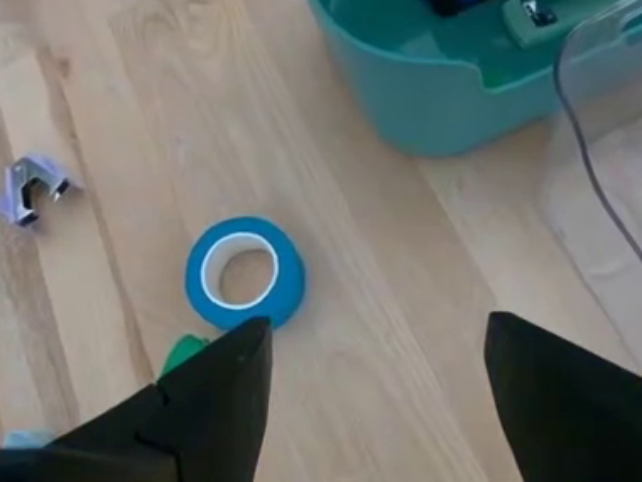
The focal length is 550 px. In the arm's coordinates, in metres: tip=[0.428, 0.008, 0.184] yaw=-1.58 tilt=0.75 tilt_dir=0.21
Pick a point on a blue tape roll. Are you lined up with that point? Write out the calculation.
Blue tape roll: pixel (242, 235)
Going straight down, the gripper lands at: (417, 406)
Error right in the picture ≈ -0.089 m
Error up in the picture ≈ 0.088 m
Picture right, in the arm's axes = (cos(yaw), sin(yaw)) = (cos(-1.58), sin(-1.58)) = (-0.009, -1.000)
Picture up, in the arm's axes = (-sin(yaw), cos(yaw)) = (1.000, -0.009)
Move = error right × picture right + error up × picture up = -0.089 × (-0.009, -1.000) + 0.088 × (1.000, -0.009) = (0.089, 0.088) m
Goal = tip + move = (0.428, 0.008) + (0.089, 0.088) = (0.517, 0.096) m
Distance to move = √(0.089² + 0.088²) = 0.125 m
Lined up (within 0.02 m)? 0.125 ≥ 0.02, so no
